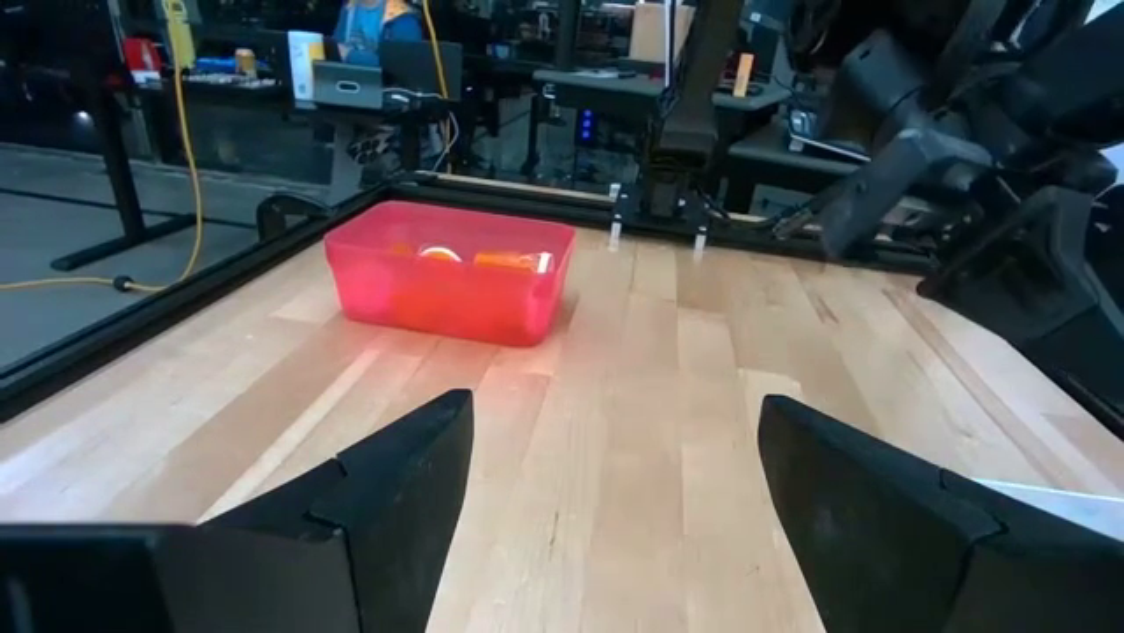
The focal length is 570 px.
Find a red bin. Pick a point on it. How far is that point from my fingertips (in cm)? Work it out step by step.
Where the fingertips would meet: at (619, 421), depth ≈ 11.0 cm
Red bin: at (446, 271), depth ≈ 41.5 cm
Forward = object depth - fingertip depth = 41.5 - 11.0 = 30.5 cm
Right of the fingertips ≈ -9.8 cm
Down from the fingertips ≈ -5.6 cm
Distance = √(forward² + right² + down²) = √(30.5² + (-9.8)² + (-5.6)²) = 32.5 cm
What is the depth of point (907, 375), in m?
0.470
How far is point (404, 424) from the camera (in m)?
0.089
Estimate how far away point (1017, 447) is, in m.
0.394
